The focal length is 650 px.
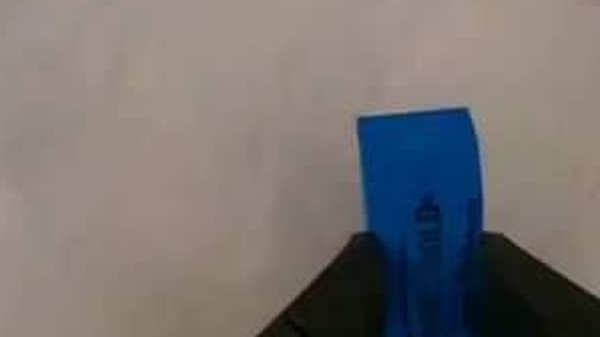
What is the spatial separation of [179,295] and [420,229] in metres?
0.06

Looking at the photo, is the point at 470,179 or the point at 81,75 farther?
the point at 81,75

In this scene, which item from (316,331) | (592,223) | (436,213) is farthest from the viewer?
(592,223)

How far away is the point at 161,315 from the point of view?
0.14 meters

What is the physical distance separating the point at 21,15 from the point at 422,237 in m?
0.10

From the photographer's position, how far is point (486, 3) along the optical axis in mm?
133

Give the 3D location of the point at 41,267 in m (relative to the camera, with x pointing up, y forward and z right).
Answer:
(-0.020, 0.138, -0.053)

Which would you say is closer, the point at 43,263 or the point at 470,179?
the point at 470,179

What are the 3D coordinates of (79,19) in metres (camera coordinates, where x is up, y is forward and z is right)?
(0.032, 0.142, -0.047)

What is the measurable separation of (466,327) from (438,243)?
0.047 ft

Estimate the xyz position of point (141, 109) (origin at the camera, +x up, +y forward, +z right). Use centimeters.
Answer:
(1.2, 13.9, -3.3)

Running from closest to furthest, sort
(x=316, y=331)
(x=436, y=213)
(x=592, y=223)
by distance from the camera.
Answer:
(x=316, y=331) → (x=436, y=213) → (x=592, y=223)

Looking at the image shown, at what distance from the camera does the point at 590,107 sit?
0.424ft

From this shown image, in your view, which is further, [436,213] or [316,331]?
[436,213]

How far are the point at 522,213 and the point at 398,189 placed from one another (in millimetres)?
40

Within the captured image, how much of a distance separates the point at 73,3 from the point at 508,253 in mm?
105

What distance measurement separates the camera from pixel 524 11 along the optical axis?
0.434 feet

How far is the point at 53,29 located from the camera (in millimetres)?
142

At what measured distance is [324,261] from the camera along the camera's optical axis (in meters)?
0.13

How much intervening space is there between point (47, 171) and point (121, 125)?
18 millimetres

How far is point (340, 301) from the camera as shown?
0.253 ft

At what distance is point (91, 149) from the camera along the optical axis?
0.14 metres

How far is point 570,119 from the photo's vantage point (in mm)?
129
